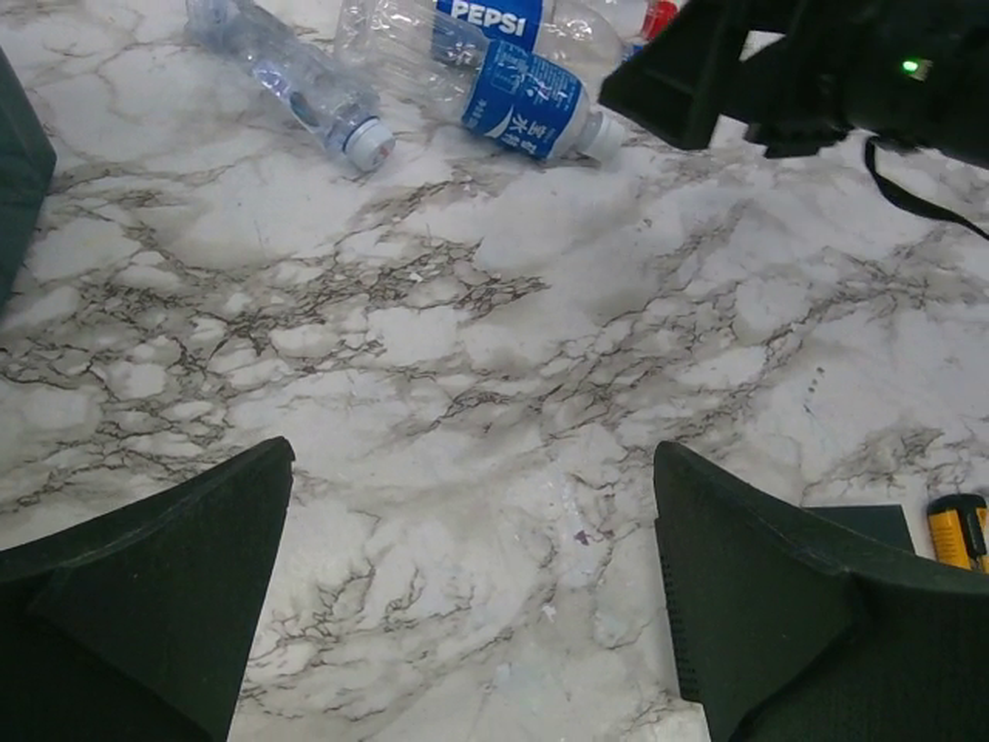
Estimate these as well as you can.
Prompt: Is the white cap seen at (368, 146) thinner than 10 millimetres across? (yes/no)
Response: No.

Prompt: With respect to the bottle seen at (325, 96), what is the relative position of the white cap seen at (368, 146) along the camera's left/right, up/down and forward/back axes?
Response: 28 millimetres right; 32 millimetres down; 4 millimetres forward.

